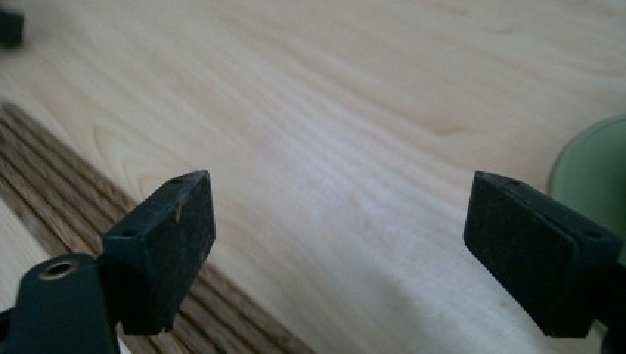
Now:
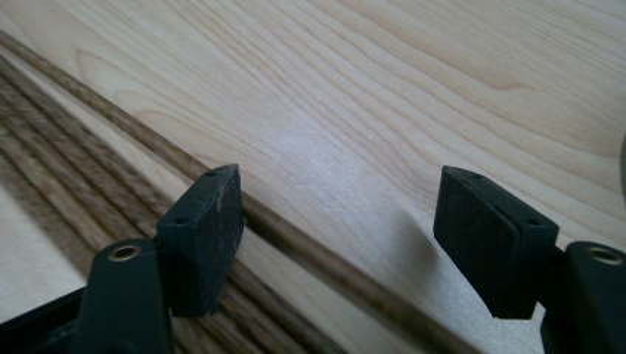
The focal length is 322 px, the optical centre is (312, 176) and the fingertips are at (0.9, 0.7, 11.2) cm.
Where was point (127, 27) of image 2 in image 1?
[133, 105]
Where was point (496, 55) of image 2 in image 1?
[441, 103]
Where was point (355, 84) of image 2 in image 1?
[318, 139]
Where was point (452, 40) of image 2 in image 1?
[403, 93]
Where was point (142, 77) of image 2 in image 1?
[145, 147]
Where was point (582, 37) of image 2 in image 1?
[518, 80]
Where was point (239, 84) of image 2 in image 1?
[222, 148]
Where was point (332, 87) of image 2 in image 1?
[298, 144]
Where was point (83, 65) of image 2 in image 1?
[99, 140]
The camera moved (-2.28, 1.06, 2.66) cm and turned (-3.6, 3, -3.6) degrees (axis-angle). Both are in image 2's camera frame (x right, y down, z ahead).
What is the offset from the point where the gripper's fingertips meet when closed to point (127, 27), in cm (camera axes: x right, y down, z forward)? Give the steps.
In image 1: (133, 105)
Lens distortion: small
With the camera's turn undone = (133, 105) rotated by (3.6, -3, 3.6) degrees = (113, 69)
Shift in y = 69 − 27 = 42 px
Pixels from centre = 69 − 176 = -107 px
Depth = (focal length × move down − pixels from centre × move ahead) / shift = (322 × 1.06 − (-107) × 2.66) / 42 = (341.32 − (-284.62)) / 42 = 625.94 / 42 = 14.9 cm
Right of the camera = (x − centre x) × depth / focal length = (127 − 312) × 14.9 / 322 = -8.6 cm
Down from the camera = (y − centre y) × depth / focal length = (27 − 176) × 14.9 / 322 = -6.9 cm
From the fingertips = (right, down, depth) − fingertips = (-8.6, -6.9, 14.9) − (0.9, 0.7, 11.2) = (-9.5, -7.6, 3.7) cm
Between the fingers? no
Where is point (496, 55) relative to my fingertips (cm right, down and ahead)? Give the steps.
In image 1: (441, 103)
Lens distortion: small
With the camera's turn undone = (441, 103) rotated by (3.6, -3, 3.6) degrees = (429, 91)
Shift in x = 429 − 496 = -67 px
Pixels from centre = 429 − 312 = 117 px
Depth = (focal length × move right − pixels from centre × move ahead) / shift = (322 × (-2.28) − 117 × 2.66) / (-67) = (-734.16 − 311.22) / (-67) = -1045.38 / (-67) = 15.6 cm
Right of the camera ≈ 9.1 cm
Down from the camera ≈ -5.9 cm
From the fingertips = (right, down, depth) − fingertips = (9.1, -5.9, 15.6) − (0.9, 0.7, 11.2) = (8.2, -6.6, 4.4) cm
Between the fingers? no
